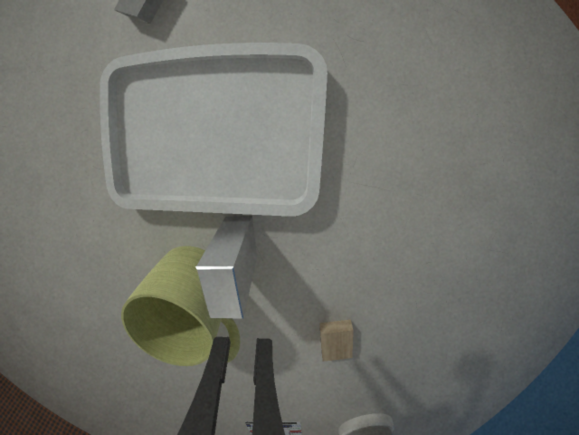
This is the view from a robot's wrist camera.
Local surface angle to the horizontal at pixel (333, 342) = 0°
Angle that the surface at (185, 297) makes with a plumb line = 0°
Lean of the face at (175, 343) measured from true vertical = 1°
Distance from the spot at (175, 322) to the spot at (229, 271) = 12.6 cm
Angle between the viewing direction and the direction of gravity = 22°
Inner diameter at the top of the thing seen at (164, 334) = 7.0 cm
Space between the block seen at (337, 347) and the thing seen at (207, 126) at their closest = 12.5 cm
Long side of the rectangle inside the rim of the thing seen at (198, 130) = 15.3 cm
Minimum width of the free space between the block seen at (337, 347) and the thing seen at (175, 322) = 7.6 cm
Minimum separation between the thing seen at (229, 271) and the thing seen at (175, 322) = 1.0 cm
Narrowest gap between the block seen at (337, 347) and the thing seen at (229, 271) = 9.6 cm
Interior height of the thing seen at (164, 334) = 6.9 cm
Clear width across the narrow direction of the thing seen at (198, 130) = 10.3 cm
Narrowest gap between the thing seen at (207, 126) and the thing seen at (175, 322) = 3.9 cm
